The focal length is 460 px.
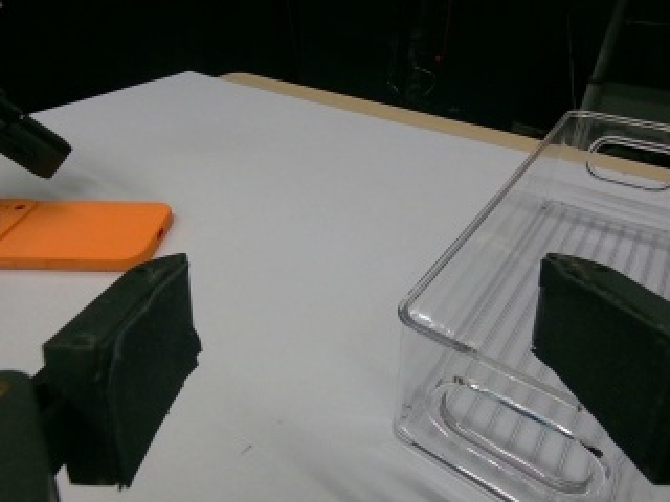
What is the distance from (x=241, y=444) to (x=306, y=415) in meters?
0.032

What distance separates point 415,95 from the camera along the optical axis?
202.7 centimetres

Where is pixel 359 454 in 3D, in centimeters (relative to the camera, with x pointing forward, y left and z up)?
(19.6, -1.0, -8.8)

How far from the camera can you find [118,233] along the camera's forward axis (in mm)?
315

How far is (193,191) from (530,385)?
0.319 meters

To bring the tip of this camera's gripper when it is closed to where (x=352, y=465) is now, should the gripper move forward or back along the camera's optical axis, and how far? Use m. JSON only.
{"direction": "forward", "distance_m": 0.080}

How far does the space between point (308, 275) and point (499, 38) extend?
68.85 inches

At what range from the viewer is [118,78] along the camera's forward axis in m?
1.131

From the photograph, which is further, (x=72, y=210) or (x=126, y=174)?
(x=126, y=174)

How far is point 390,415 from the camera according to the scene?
0.212m

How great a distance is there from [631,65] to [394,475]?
1.856 m

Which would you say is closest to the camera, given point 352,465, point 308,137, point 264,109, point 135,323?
point 135,323

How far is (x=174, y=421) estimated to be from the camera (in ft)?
0.687

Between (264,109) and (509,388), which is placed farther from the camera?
(264,109)

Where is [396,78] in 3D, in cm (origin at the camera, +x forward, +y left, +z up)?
(182.6, -24.7, 69.3)

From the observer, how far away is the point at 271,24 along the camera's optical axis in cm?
158.4

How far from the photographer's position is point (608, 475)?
138mm

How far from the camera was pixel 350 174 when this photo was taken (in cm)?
41.1

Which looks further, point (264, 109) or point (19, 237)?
point (264, 109)

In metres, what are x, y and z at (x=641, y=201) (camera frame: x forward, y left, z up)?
(0.333, -0.223, 0.036)

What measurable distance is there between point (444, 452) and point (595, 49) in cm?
179.4

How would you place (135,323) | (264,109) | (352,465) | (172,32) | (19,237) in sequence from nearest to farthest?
(135,323) < (352,465) < (19,237) < (264,109) < (172,32)

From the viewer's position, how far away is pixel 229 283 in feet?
0.952

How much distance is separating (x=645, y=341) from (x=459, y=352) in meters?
0.085

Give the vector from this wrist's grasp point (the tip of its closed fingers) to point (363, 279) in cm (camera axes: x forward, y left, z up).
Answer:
(18.0, -1.1, -1.2)

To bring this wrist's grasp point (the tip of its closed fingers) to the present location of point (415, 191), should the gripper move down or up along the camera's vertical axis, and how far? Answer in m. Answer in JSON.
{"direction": "up", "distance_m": 0.056}

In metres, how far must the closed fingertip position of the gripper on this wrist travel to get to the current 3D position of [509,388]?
0.073
